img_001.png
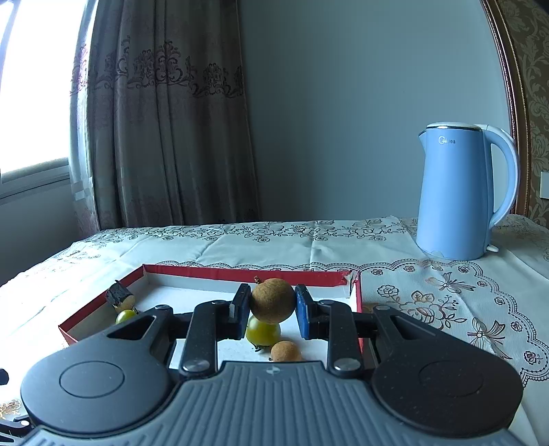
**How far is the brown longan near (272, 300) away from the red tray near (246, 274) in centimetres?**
20.9 cm

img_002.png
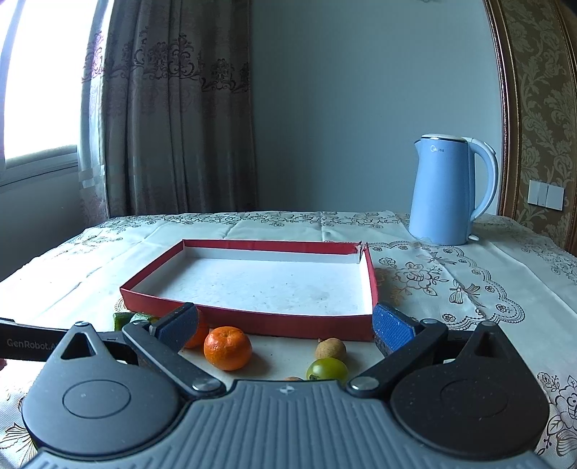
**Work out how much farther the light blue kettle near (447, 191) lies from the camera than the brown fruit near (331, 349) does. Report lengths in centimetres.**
25.4 cm

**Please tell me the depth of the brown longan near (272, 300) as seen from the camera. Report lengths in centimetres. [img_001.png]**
12.3 cm

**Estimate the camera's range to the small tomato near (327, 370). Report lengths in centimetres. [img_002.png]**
19.4 cm

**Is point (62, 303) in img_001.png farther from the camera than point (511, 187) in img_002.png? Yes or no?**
No

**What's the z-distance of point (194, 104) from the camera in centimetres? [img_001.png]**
101.2 cm

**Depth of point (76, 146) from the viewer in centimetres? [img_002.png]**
75.9 cm

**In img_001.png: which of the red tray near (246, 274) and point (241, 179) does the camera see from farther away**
Point (241, 179)

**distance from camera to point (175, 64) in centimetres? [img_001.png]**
84.8 cm

